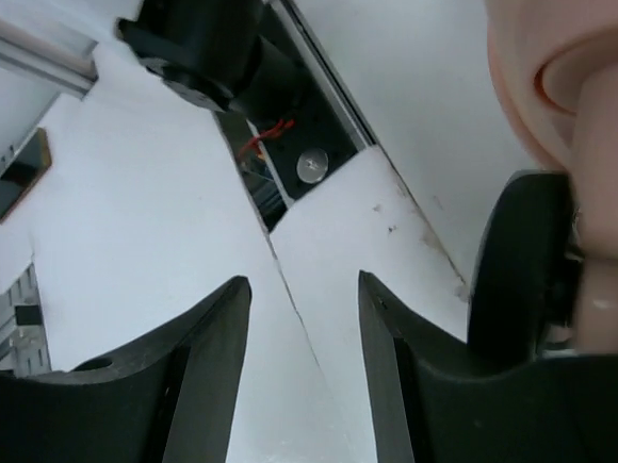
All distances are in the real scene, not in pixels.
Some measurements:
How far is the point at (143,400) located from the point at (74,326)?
about 0.552 meters

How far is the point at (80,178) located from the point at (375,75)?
about 0.442 meters

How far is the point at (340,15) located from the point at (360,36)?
about 0.035 meters

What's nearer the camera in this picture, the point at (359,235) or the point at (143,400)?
the point at (143,400)

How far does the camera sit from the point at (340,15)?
about 0.371 meters

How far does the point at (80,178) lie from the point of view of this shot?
about 0.580 meters

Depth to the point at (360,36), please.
about 0.355 meters

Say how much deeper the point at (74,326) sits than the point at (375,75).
about 0.192 meters

